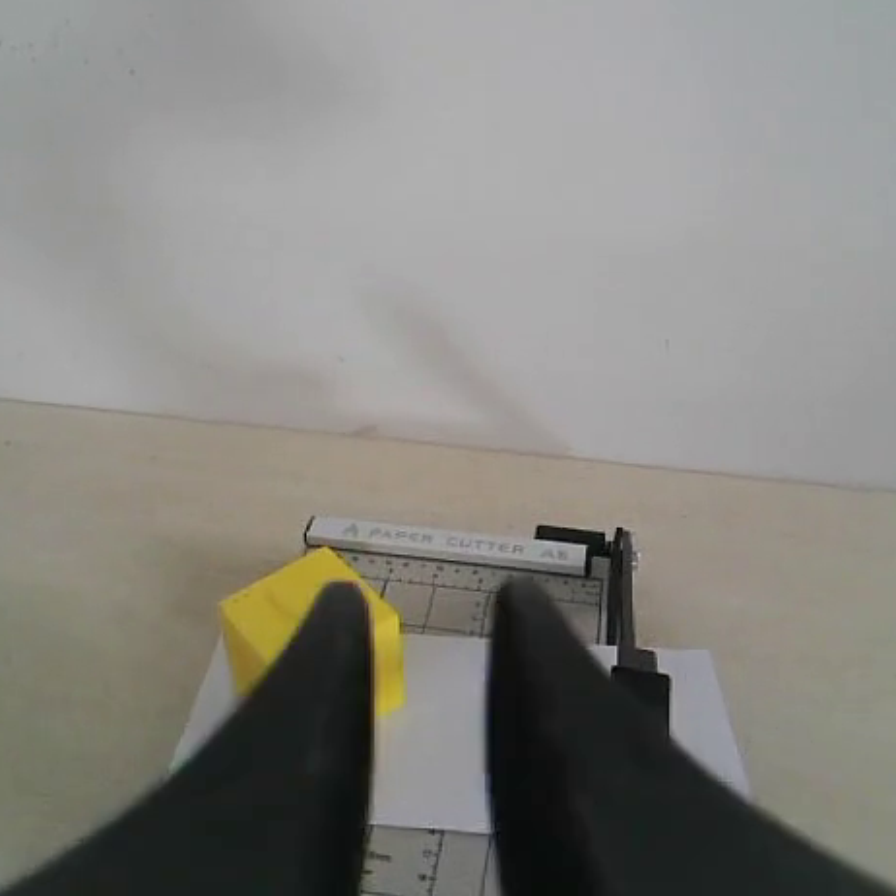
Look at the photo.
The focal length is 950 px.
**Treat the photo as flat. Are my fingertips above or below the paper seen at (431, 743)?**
above

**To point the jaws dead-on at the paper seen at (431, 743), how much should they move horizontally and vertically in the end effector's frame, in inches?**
right 0.1, down 9.4

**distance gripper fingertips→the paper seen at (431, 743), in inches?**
13.9

